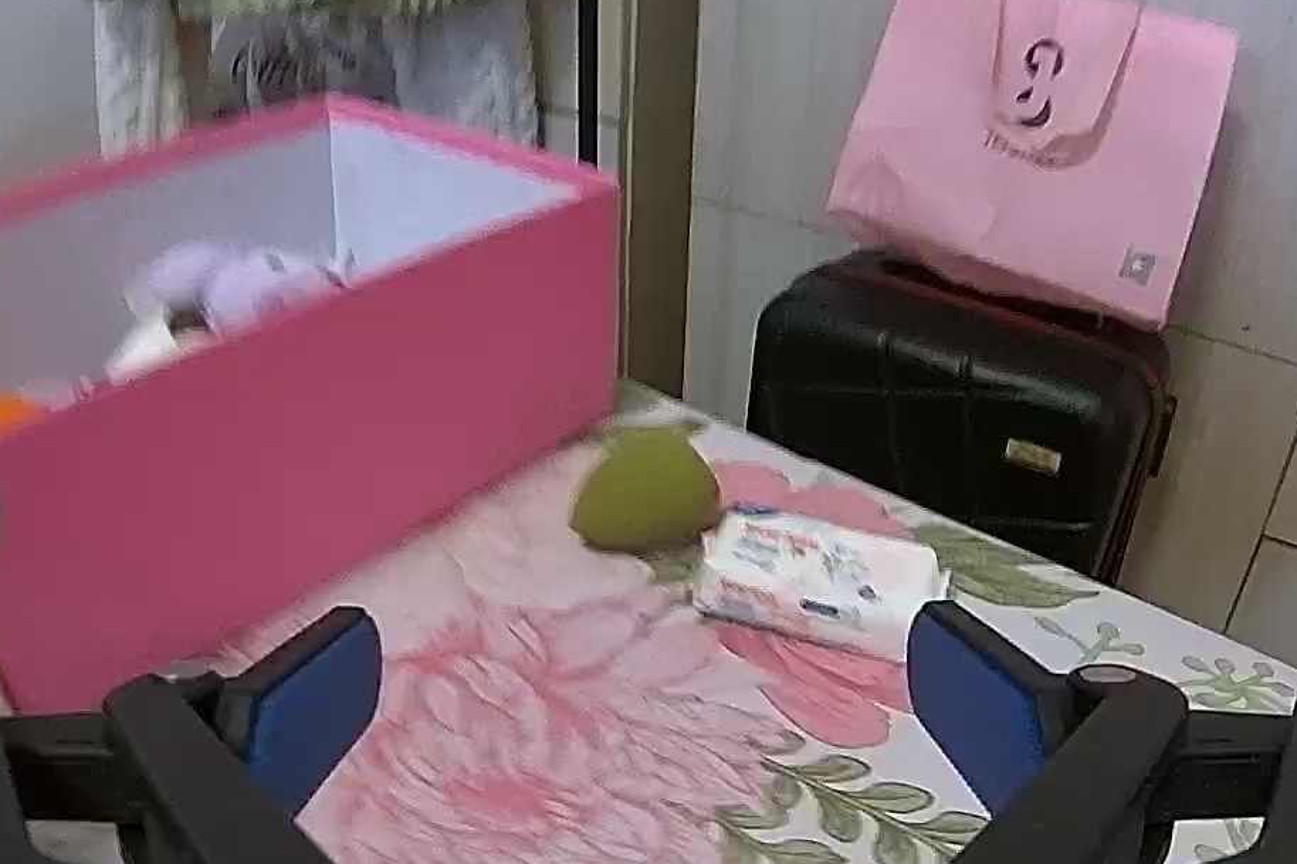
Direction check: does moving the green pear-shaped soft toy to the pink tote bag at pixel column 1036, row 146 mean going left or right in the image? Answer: Right.
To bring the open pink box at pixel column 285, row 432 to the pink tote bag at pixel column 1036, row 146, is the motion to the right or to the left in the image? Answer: Right.
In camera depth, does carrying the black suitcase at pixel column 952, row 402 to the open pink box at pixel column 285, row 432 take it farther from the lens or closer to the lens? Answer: Closer.
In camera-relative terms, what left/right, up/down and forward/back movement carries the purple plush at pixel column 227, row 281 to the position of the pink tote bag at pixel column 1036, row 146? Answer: 49.0 centimetres to the right, 16.0 centimetres up, 43.7 centimetres forward.
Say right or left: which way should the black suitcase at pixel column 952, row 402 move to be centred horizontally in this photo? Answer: Left.
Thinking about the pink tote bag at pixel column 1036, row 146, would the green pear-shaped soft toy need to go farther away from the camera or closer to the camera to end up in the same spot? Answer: Farther.
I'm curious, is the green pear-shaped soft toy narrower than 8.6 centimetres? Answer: Yes.
